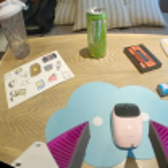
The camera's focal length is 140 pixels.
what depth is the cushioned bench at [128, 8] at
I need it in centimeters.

106.5 centimeters from the camera.

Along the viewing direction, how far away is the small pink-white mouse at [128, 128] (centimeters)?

The small pink-white mouse at [128, 128] sits about 24.7 centimeters away.

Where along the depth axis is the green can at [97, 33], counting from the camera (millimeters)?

Around 374 millimeters.

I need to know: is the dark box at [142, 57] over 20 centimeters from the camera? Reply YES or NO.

YES

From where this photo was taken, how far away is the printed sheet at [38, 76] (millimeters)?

413 millimeters or so.

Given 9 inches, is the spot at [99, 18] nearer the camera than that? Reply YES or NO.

NO

